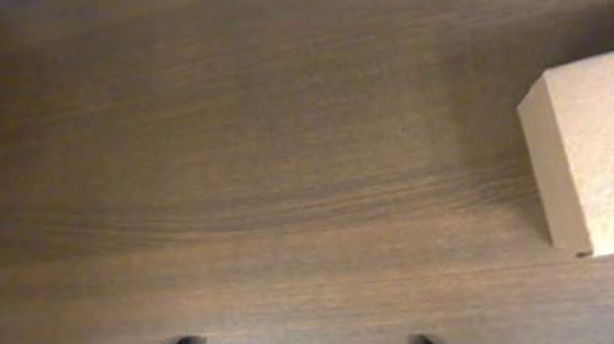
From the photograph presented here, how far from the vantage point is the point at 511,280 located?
1.327 ft

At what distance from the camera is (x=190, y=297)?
0.480 m

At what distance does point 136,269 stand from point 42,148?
19.8 cm

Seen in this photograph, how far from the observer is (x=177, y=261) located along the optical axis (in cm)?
48.9

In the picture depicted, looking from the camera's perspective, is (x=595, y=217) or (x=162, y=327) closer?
(x=595, y=217)

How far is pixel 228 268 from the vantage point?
1.555 ft

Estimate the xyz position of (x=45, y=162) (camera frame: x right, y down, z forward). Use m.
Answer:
(-0.317, -0.011, 0.551)

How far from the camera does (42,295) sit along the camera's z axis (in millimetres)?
527

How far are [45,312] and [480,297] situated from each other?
0.483 meters

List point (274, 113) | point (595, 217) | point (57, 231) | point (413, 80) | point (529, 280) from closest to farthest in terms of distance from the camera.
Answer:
point (595, 217)
point (529, 280)
point (413, 80)
point (274, 113)
point (57, 231)

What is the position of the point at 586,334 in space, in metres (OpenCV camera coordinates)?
(0.245, 0.143, 0.383)

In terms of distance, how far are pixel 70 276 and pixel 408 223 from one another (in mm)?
389

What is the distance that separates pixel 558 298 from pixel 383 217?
6.77 inches

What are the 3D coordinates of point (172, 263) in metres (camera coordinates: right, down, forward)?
(-0.147, 0.101, 0.491)

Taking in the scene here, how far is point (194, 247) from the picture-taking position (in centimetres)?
48.7

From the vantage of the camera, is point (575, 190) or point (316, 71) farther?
point (316, 71)

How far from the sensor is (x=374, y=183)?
44.8 cm

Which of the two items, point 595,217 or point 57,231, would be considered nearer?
point 595,217

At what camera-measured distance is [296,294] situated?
17.80 inches

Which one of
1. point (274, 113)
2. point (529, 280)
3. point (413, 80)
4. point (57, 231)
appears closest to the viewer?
point (529, 280)

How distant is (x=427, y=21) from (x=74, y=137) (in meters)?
0.421

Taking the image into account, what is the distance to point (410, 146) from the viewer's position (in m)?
0.444

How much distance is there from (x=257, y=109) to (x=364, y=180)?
0.139m
